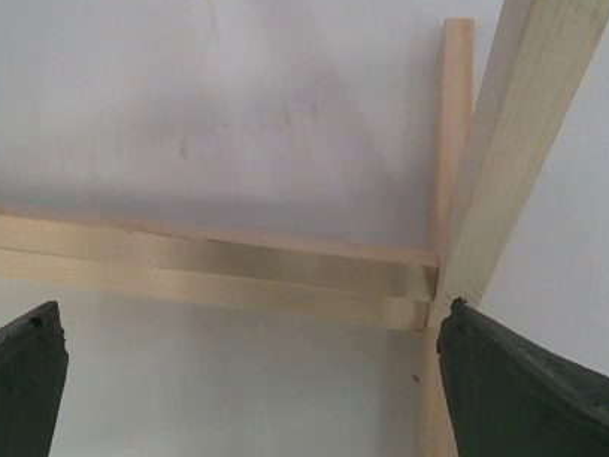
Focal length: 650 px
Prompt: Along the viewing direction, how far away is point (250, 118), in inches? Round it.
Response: 12 in

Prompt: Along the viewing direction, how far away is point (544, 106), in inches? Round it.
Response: 5 in

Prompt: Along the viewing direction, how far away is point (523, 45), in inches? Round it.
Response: 4 in

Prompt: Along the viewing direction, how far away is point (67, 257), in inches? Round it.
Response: 9 in

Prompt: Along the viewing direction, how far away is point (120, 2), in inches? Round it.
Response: 13 in

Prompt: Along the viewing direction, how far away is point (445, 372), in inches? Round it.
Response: 6 in

